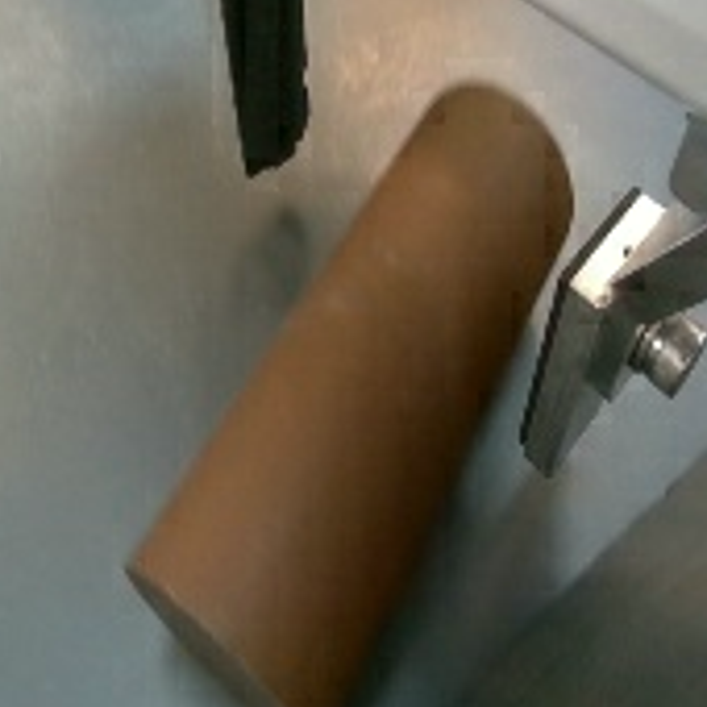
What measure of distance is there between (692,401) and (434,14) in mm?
125

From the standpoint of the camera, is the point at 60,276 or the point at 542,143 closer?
the point at 542,143

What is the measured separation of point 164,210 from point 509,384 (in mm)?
99

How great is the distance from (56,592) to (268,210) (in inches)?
3.52

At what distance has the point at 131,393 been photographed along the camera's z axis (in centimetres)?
15.4

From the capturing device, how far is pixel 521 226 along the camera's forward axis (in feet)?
0.422

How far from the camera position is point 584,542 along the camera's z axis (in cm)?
13.5

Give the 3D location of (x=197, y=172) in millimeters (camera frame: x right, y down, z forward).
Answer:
(-44, -38, 186)

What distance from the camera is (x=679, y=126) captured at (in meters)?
0.190

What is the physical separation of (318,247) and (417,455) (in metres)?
0.073

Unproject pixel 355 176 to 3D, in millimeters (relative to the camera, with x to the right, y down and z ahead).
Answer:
(1, -37, 184)

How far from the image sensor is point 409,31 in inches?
8.34

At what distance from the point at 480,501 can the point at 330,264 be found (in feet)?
0.166

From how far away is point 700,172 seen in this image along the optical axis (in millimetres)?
92

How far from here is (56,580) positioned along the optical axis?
0.135m

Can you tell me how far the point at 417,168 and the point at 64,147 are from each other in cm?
11.6

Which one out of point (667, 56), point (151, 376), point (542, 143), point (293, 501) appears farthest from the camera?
point (151, 376)

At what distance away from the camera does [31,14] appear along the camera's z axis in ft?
0.722

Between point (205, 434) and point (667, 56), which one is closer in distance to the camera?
point (667, 56)

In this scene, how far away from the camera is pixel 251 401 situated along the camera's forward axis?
0.371 feet

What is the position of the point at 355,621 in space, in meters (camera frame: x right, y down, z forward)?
(0.000, 0.032, 0.102)

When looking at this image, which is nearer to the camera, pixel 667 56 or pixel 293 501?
pixel 667 56

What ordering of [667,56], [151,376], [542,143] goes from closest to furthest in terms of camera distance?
[667,56] → [542,143] → [151,376]
